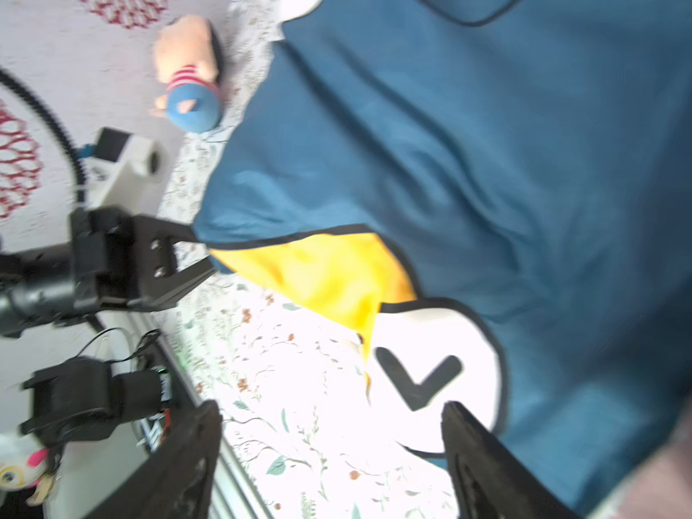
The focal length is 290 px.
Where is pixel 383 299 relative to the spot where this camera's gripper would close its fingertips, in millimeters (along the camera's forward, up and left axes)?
(97, 25, -29)

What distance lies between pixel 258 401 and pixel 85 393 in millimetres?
198

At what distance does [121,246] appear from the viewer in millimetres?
203

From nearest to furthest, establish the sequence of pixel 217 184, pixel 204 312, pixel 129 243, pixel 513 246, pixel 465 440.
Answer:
1. pixel 465 440
2. pixel 513 246
3. pixel 129 243
4. pixel 217 184
5. pixel 204 312

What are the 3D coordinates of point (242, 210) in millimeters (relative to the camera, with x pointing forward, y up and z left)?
(222, 36, 81)

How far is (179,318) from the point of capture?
0.458 m

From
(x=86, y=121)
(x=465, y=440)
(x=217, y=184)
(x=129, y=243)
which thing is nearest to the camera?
(x=465, y=440)

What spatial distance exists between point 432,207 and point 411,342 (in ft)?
0.261

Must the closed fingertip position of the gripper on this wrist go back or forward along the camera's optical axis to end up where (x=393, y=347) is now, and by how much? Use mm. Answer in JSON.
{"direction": "forward", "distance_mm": 95}

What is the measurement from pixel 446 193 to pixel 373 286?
0.232 feet

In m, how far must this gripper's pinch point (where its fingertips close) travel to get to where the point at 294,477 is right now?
0.253

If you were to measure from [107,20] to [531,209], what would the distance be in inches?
26.48

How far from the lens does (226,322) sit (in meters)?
0.389

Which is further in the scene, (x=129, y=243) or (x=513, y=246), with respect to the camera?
(x=129, y=243)

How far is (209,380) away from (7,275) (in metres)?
0.258

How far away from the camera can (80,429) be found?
12.58 inches

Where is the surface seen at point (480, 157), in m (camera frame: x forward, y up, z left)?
(0.165, 0.053, -0.075)

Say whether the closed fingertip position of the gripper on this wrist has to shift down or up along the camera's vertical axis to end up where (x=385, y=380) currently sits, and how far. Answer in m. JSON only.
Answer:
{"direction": "down", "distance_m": 0.025}

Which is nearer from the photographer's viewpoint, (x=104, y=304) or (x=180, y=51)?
(x=104, y=304)

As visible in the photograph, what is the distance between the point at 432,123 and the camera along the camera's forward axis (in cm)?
18.0

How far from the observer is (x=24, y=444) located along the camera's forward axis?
29.1 cm

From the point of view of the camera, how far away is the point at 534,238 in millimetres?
157

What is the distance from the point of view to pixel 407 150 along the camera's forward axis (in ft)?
0.613

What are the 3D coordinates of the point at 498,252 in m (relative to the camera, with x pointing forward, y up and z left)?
(0.166, 0.004, -0.084)

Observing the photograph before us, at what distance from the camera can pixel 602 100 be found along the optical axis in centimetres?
14.4

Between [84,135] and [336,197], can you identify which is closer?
[336,197]

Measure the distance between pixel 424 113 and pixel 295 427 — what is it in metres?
0.290
